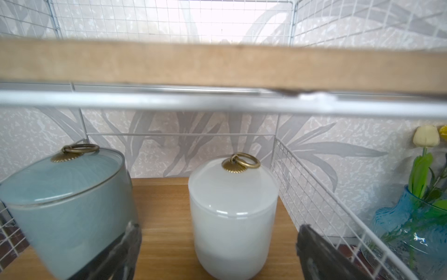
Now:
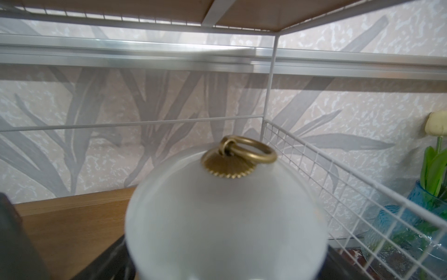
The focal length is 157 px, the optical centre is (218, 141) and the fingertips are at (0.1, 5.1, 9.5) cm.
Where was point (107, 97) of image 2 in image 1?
[158, 111]
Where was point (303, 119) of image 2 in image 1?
[303, 129]
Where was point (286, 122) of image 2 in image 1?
[289, 132]
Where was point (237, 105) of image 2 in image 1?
[250, 117]
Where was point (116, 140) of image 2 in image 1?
[161, 141]
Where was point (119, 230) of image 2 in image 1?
[170, 201]
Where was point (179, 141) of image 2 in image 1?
[205, 143]
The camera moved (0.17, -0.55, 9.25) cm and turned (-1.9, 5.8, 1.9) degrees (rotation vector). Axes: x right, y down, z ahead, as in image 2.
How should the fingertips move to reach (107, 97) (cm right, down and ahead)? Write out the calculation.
Match in image 1: (158, 111)
Lens distortion: small
Corrected for the turn = (158, 111) rotated by (1.9, -5.8, -1.9) degrees = (137, 106)
Parallax in x = 137 − 107 = 30 px
Pixels from centre = 137 − 218 = -81 px
Depth = (focal length × move right − pixels from centre × move ahead) ÷ parallax = (157 × 0.17 − (-81) × 9.25) ÷ 30 = (26.69 − (-749.25)) ÷ 30 = 775.94 ÷ 30 = 25.9 cm
Right of the camera ≈ -18.2 cm
Down from the camera ≈ -6.7 cm
Offset = (right, down, depth) − fingertips = (-18.2, -6.7, 25.9) − (0.1, 5.1, 9.5) = (-18.3, -11.8, 16.4) cm
Between the fingers? no
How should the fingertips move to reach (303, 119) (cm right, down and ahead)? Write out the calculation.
Match in image 1: (303, 129)
Lens distortion: small
Corrected for the turn = (303, 129) rotated by (1.9, -5.8, -1.9) degrees = (283, 122)
Parallax in x = 283 − 303 = -20 px
Pixels from centre = 283 − 218 = 65 px
Depth = (focal length × move right − pixels from centre × move ahead) ÷ parallax = (157 × 0.17 − 65 × 9.25) ÷ (-20) = (26.69 − 601.25) ÷ (-20) = -574.56 ÷ (-20) = 28.7 cm
Right of the camera ≈ 15.5 cm
Down from the camera ≈ -3.8 cm
Offset = (right, down, depth) − fingertips = (15.5, -3.8, 28.7) − (0.1, 5.1, 9.5) = (15.4, -8.9, 19.2) cm
Between the fingers? no
